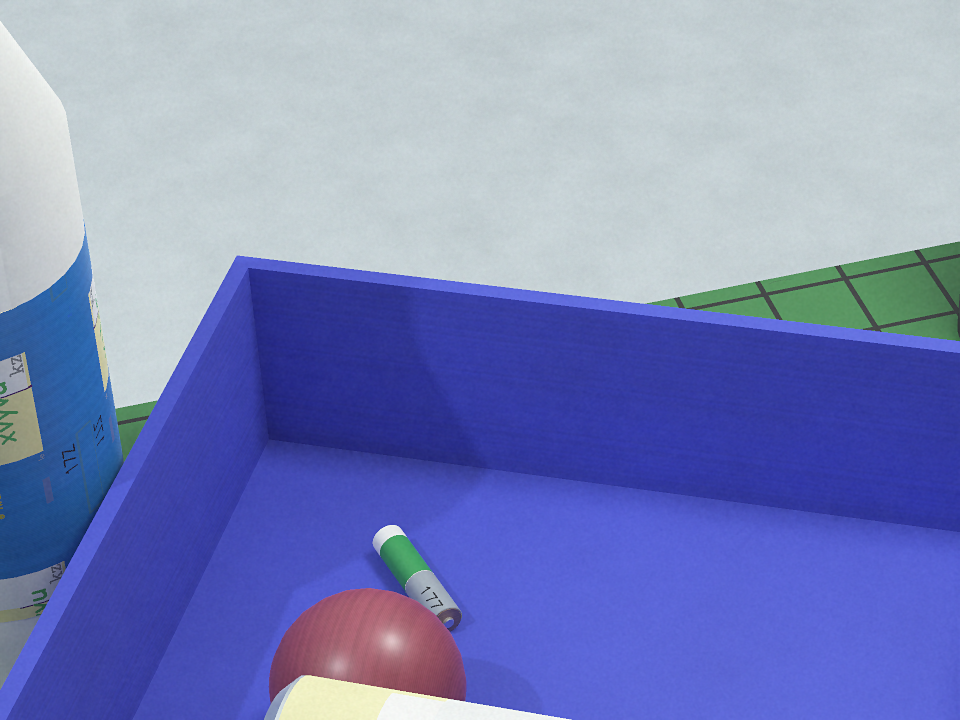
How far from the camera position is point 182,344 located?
2.06m

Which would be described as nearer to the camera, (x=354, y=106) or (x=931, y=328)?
(x=931, y=328)

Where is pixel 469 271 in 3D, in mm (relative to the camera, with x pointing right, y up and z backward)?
(-8, 69, -2119)

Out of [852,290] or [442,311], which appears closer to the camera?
[442,311]

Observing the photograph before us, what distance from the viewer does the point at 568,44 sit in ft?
7.78

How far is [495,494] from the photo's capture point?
896 mm

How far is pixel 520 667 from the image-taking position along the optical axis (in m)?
0.83

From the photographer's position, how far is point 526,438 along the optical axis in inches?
35.17

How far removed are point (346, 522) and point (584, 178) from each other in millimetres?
1343

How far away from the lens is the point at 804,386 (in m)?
0.85

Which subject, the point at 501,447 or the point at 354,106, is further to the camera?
the point at 354,106

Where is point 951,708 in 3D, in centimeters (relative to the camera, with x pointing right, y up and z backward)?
(14.0, -10.3, -81.1)

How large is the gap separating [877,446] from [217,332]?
21.0 cm

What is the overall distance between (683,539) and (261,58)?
155.6 cm

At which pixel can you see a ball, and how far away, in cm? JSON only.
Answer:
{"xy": [371, 646], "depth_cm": 76.5}

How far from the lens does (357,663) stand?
0.76m

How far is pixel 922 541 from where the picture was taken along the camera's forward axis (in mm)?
869

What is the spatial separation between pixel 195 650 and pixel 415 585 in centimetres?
7.1
